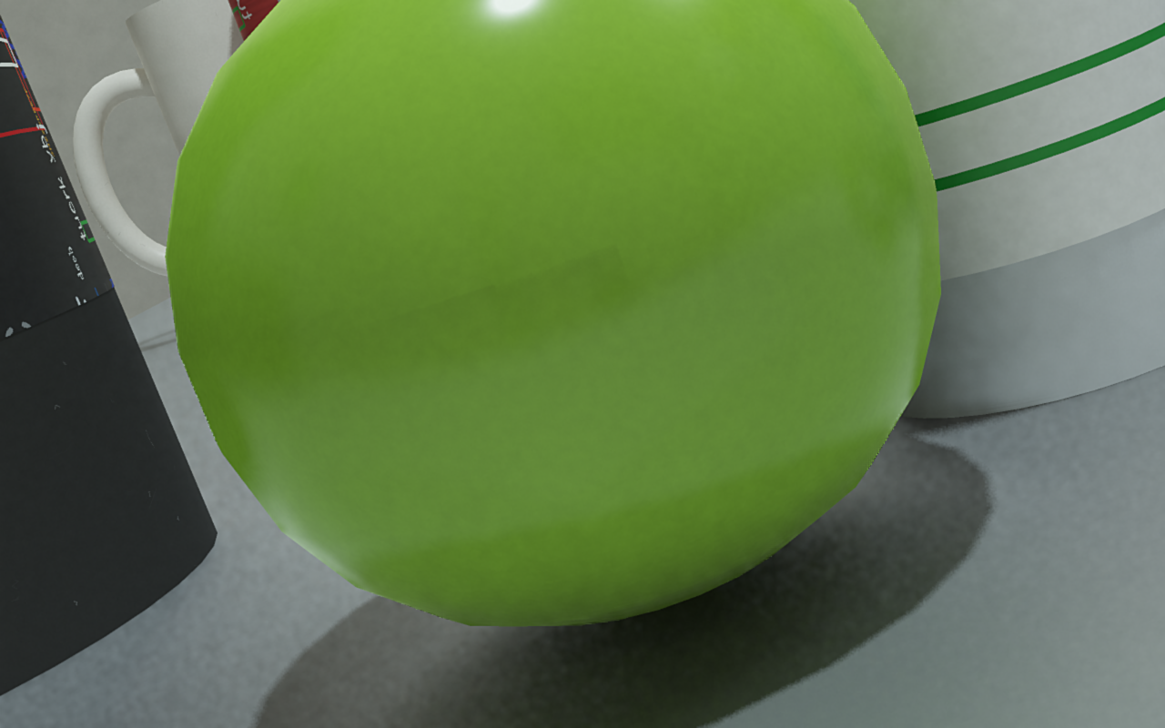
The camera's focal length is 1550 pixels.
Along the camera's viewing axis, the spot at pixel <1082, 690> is 10 centimeters out.
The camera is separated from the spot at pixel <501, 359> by 11 centimeters.
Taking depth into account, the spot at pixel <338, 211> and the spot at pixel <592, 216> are 2 centimeters apart.
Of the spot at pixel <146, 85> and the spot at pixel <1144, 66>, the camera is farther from the spot at pixel <146, 85>.
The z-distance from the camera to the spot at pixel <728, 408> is 11 centimeters.
